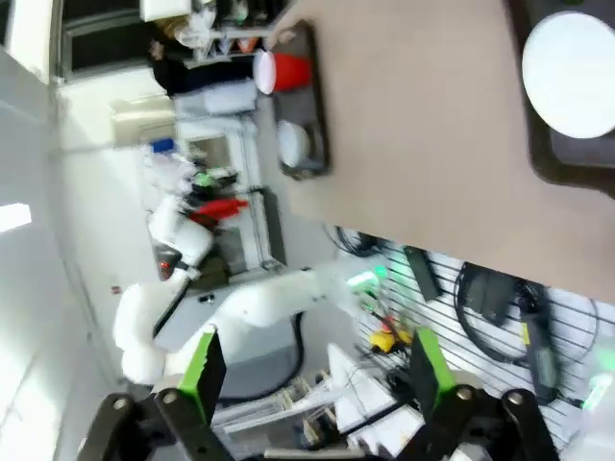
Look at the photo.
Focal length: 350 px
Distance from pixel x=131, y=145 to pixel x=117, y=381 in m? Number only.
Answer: 3.26
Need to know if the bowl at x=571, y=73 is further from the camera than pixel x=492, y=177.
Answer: no
